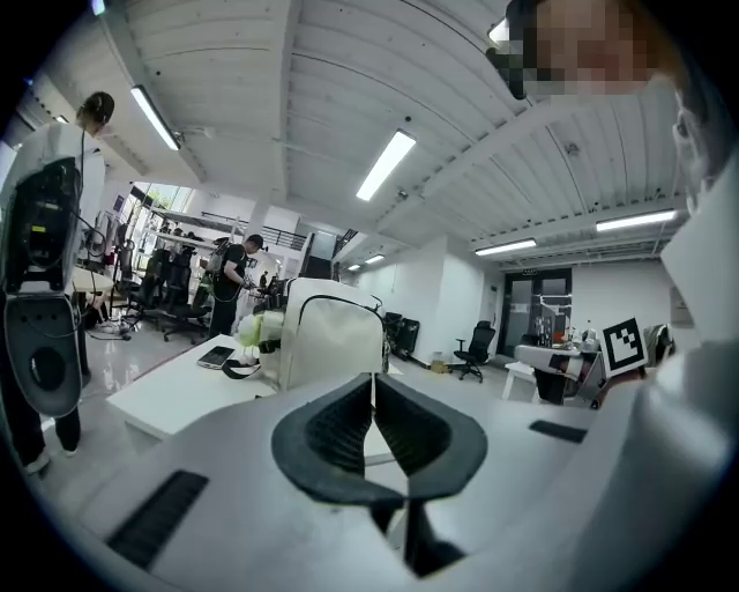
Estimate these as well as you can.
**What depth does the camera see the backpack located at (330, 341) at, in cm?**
Approximately 39.4 centimeters.

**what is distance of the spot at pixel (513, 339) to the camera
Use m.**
Approximately 3.782 meters.

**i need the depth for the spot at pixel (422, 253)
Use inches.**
Approximately 157.2 inches.

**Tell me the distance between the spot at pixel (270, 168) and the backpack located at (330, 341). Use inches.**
Approximately 125.5 inches.

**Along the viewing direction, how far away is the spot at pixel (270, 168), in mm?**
Approximately 2262 millimeters.

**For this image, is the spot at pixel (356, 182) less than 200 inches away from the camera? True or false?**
True.

